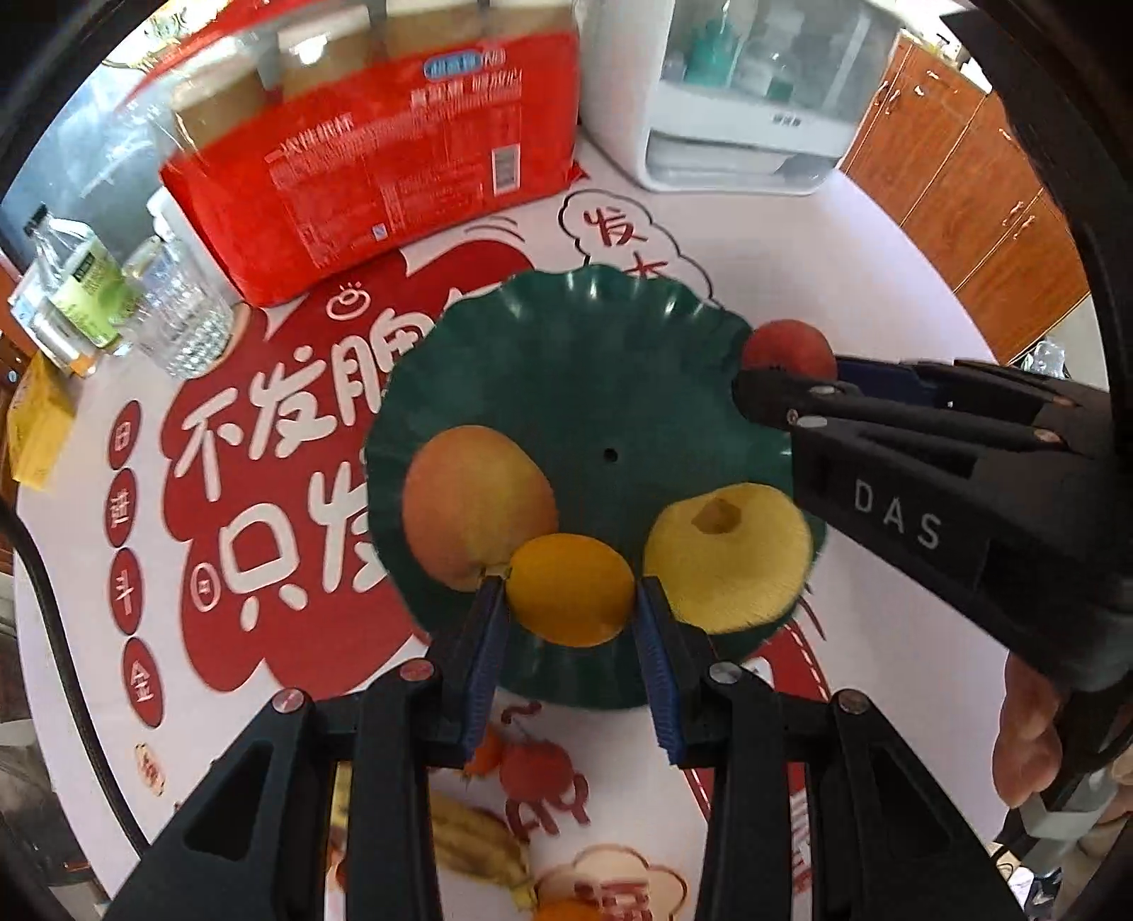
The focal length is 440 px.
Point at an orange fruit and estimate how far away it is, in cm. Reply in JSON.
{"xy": [568, 583], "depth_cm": 10.8}
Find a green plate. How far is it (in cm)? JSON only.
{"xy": [607, 372], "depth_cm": 23.9}
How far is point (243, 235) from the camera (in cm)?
18.4
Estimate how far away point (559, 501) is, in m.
0.215
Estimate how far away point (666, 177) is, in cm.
30.2
